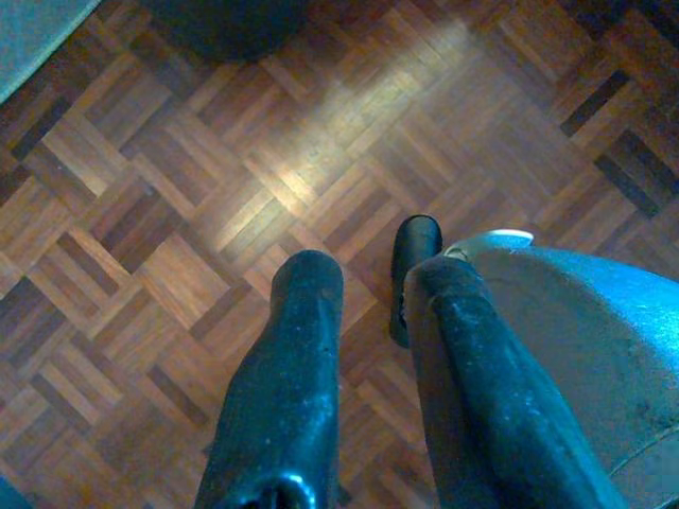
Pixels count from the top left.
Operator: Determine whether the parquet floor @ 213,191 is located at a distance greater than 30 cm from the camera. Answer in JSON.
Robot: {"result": true}
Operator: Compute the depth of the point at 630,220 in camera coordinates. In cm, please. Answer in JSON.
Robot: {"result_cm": 62.6}
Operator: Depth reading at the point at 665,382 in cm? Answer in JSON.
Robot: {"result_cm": 10.7}
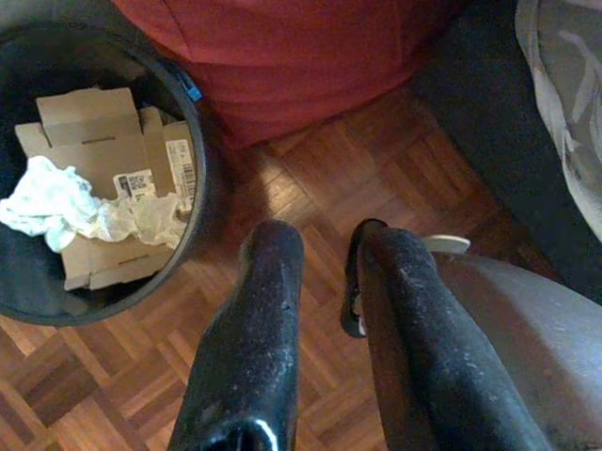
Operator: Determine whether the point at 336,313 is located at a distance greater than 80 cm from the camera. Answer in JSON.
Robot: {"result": false}
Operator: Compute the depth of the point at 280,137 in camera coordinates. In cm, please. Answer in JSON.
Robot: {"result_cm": 62.7}
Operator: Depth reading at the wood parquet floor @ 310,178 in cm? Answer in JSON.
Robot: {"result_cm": 63.1}
